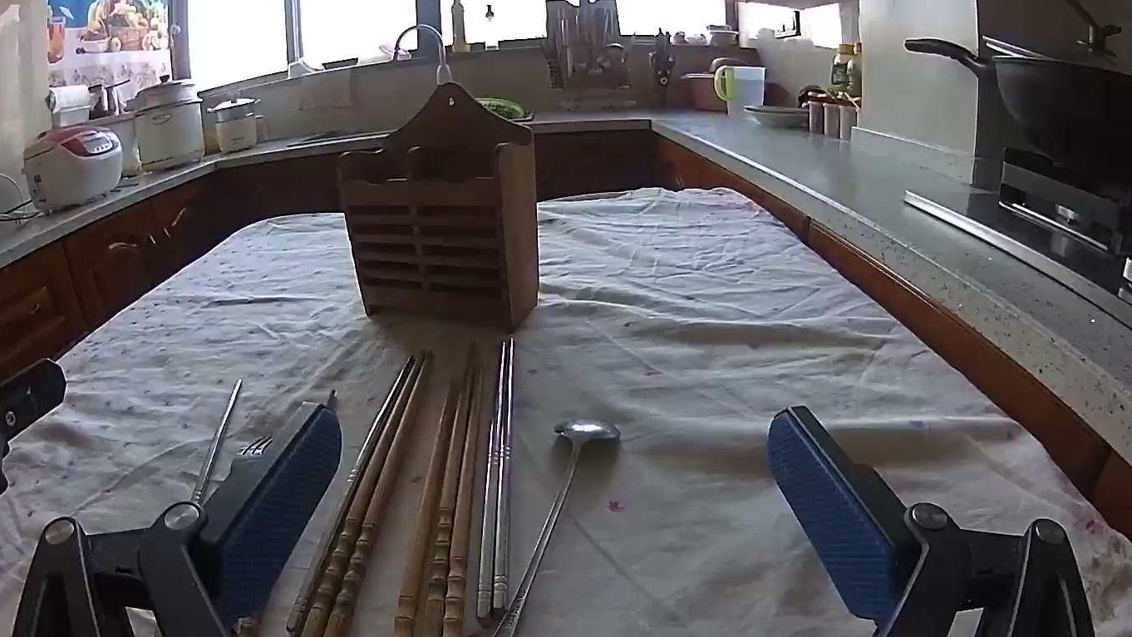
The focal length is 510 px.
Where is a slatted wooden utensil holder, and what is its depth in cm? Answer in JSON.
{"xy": [437, 208], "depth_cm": 34.6}
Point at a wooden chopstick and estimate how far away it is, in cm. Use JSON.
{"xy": [344, 605], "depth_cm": 14.5}
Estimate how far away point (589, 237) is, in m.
0.54
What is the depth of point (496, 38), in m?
1.87
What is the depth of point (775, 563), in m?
0.16
